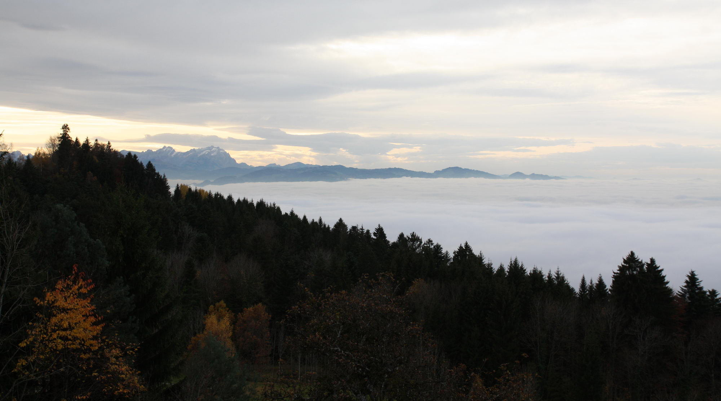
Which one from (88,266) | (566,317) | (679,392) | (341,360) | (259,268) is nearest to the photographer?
(341,360)

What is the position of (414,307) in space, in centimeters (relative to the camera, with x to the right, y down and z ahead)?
(545, 1088, 4412)

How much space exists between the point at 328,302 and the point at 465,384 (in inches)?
394

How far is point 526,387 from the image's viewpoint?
63.0 feet

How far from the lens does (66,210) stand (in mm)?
28828

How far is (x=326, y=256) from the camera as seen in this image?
63656 mm

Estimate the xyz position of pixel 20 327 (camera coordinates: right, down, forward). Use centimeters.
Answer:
(-920, 344, 1171)

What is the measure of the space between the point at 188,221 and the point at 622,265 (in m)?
60.2

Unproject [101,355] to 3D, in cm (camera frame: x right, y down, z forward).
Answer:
(-753, 448, 1258)

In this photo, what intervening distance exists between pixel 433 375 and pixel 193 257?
47217 millimetres

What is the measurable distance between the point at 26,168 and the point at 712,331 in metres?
78.0

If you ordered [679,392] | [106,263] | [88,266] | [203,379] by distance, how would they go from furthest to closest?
[679,392], [88,266], [106,263], [203,379]

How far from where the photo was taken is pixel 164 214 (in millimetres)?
60750

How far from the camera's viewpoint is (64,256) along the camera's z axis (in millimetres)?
26203

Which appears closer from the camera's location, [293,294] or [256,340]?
[256,340]

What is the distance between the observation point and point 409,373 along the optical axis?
10219 millimetres

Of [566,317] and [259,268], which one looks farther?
[259,268]

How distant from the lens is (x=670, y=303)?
43.3m

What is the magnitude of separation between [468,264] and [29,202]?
50982 millimetres

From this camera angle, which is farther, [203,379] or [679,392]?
[679,392]

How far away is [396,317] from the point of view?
423 inches

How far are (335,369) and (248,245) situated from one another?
56.5 meters

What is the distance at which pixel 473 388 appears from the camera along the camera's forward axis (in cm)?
1439
